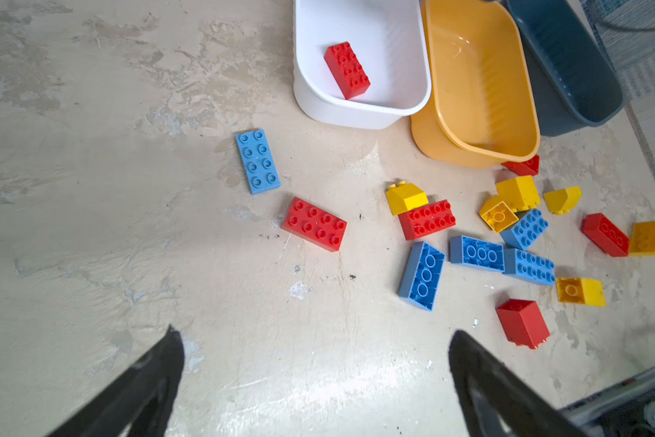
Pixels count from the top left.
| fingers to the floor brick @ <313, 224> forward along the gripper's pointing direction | 175 millimeters |
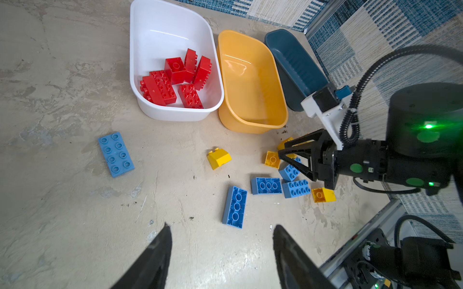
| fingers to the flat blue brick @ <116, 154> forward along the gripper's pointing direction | 160 millimeters |
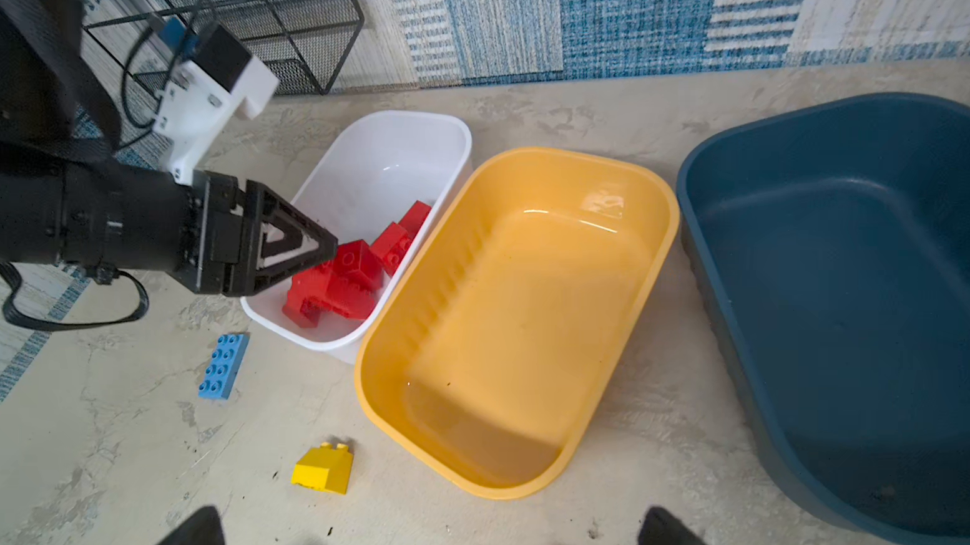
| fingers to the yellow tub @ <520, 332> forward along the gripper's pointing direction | 235 millimeters |
